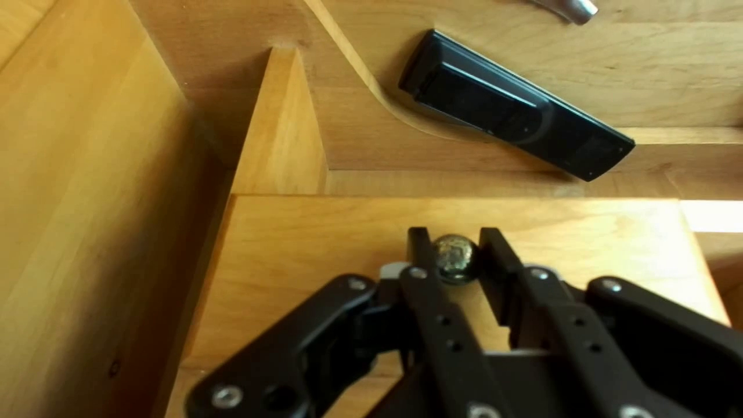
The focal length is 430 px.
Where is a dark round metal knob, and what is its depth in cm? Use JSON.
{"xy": [457, 251], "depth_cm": 16.5}
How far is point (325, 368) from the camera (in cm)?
10.3
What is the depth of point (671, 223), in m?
0.19
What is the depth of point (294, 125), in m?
0.29
